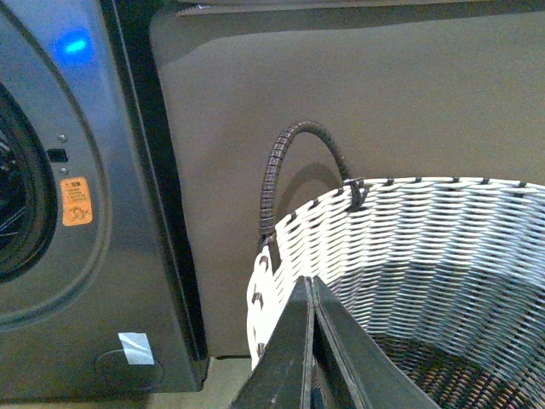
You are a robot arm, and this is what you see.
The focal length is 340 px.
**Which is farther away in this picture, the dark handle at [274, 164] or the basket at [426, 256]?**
The basket is more distant.

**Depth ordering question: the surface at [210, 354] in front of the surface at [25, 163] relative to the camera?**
no

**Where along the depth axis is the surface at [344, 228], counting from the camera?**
I'd say 0.38 meters.

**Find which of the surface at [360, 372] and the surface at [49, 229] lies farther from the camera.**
The surface at [49, 229], I'd say.

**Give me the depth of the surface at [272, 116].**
Maybe 0.37 meters.

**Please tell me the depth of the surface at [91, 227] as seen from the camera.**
Its depth is about 0.42 meters.

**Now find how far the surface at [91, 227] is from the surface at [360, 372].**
Roughly 0.43 meters.

